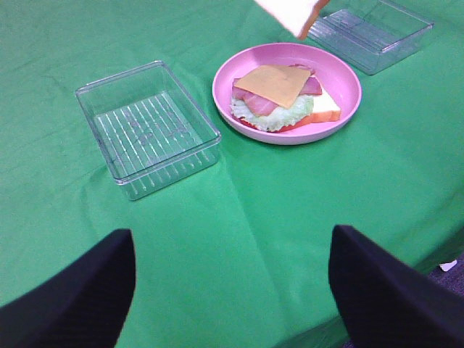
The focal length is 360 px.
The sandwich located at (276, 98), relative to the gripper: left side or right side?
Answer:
right
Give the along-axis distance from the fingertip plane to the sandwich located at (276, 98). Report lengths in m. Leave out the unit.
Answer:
0.372
